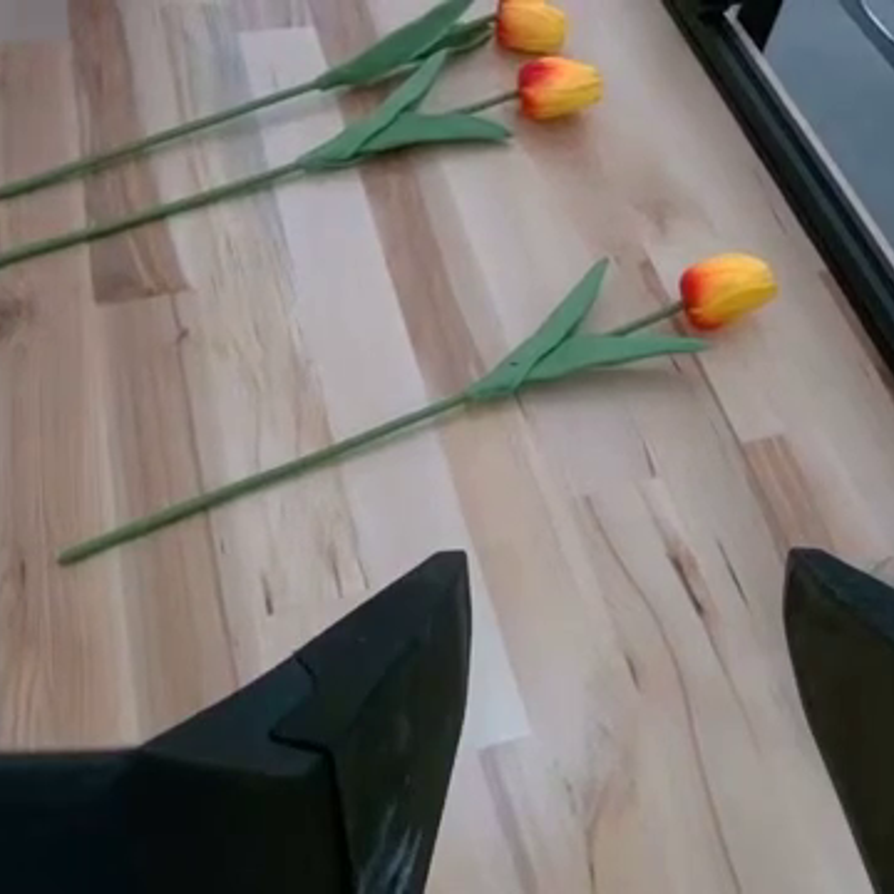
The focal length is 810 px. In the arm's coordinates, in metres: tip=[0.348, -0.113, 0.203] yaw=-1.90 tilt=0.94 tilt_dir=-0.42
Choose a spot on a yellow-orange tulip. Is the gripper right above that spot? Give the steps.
Yellow-orange tulip: at (728, 284)
Where the gripper would land: (507, 822)
Gap right in the picture ≈ 0.091 m
Gap up in the picture ≈ 0.228 m
Picture right, in the arm's axes = (cos(yaw), sin(yaw)) = (cos(-1.90), sin(-1.90)) = (-0.323, -0.946)
Picture up, in the arm's axes = (-sin(yaw), cos(yaw)) = (0.946, -0.323)
Move = gap right · picture right + gap up · picture up = 0.091 · (-0.323, -0.946) + 0.228 · (0.946, -0.323) = (0.186, -0.160) m
Target = tip + move = (0.348, -0.113) + (0.186, -0.160) = (0.534, -0.273) m
Length of the move = √(0.186² + (-0.160)²) = 0.245 m
Lined up (within 0.02 m)? 0.245 ≥ 0.02, so no
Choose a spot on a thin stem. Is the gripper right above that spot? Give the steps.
Thin stem: at (43, 247)
Where the gripper would land: (507, 822)
Gap right in the picture ≈ -0.226 m
Gap up in the picture ≈ 0.234 m
Picture right, in the arm's axes = (cos(yaw), sin(yaw)) = (cos(-1.90), sin(-1.90)) = (-0.323, -0.946)
Picture up, in the arm's axes = (-sin(yaw), cos(yaw)) = (0.946, -0.323)
Move = gap right · picture right + gap up · picture up = -0.226 · (-0.323, -0.946) + 0.234 · (0.946, -0.323) = (0.294, 0.138) m
Target = tip + move = (0.348, -0.113) + (0.294, 0.138) = (0.642, 0.025) m
Length of the move = √(0.294² + 0.138²) = 0.325 m
Lined up (within 0.02 m)? 0.325 ≥ 0.02, so no
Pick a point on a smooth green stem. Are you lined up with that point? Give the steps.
Smooth green stem: at (93, 162)
Where the gripper would land: (507, 822)
Gap right in the picture ≈ -0.220 m
Gap up in the picture ≈ 0.292 m
Picture right, in the arm's axes = (cos(yaw), sin(yaw)) = (cos(-1.90), sin(-1.90)) = (-0.323, -0.946)
Picture up, in the arm's axes = (-sin(yaw), cos(yaw)) = (0.946, -0.323)
Move = gap right · picture right + gap up · picture up = -0.220 · (-0.323, -0.946) + 0.292 · (0.946, -0.323) = (0.347, 0.114) m
Target = tip + move = (0.348, -0.113) + (0.347, 0.114) = (0.695, 0.001) m
Length of the move = √(0.347² + 0.114²) = 0.365 m
Lined up (within 0.02 m)? 0.365 ≥ 0.02, so no
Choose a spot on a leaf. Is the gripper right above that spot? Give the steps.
Leaf: at (403, 45)
Where the gripper would land: (507, 822)
Gap right in the picture ≈ -0.079 m
Gap up in the picture ≈ 0.399 m
Picture right, in the arm's axes = (cos(yaw), sin(yaw)) = (cos(-1.90), sin(-1.90)) = (-0.323, -0.946)
Picture up, in the arm's axes = (-sin(yaw), cos(yaw)) = (0.946, -0.323)
Move = gap right · picture right + gap up · picture up = -0.079 · (-0.323, -0.946) + 0.399 · (0.946, -0.323) = (0.403, -0.054) m
Target = tip + move = (0.348, -0.113) + (0.403, -0.054) = (0.751, -0.167) m
Length of the move = √(0.403² + (-0.054)²) = 0.407 m
Lined up (within 0.02 m)? 0.407 ≥ 0.02, so no
